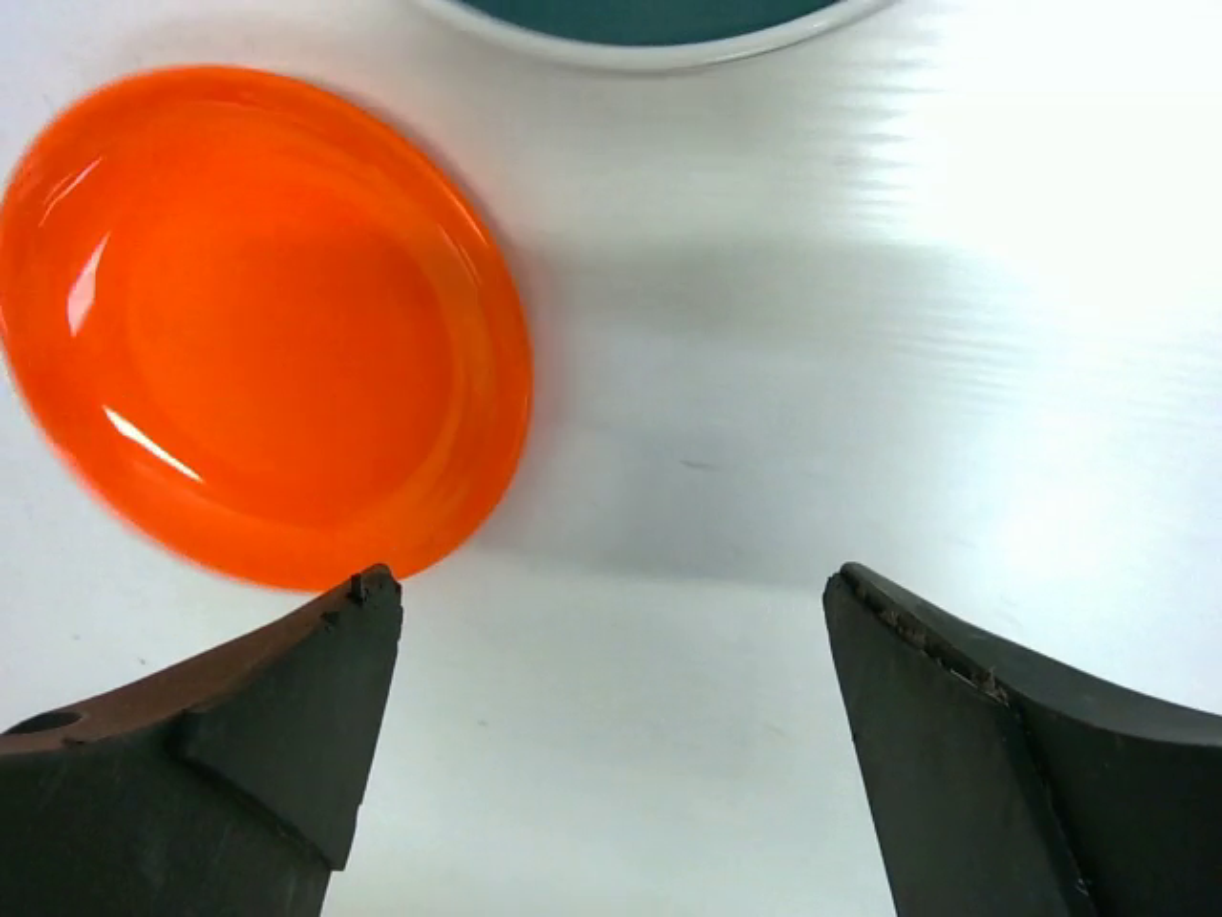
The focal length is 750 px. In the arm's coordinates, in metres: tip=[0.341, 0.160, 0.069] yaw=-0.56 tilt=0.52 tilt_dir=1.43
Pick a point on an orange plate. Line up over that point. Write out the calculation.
Orange plate: at (260, 314)
Spot straight below the gripper: (671, 451)
Gap right in the image ≈ -0.124 m
Gap up in the image ≈ 0.038 m
Image right, in the arm's axes = (cos(yaw), sin(yaw)) = (cos(-0.56), sin(-0.56)) = (0.847, -0.531)
Image up, in the arm's axes = (-sin(yaw), cos(yaw)) = (0.531, 0.847)
Move = gap right · image right + gap up · image up = -0.124 · (0.847, -0.531) + 0.038 · (0.531, 0.847) = (-0.085, 0.098) m
Target = tip + move = (0.341, 0.160) + (-0.085, 0.098) = (0.256, 0.258) m
Length of the move = √((-0.085)² + 0.098²) = 0.130 m
Lined up already (within 0.02 m)? 0.130 ≥ 0.02, so no
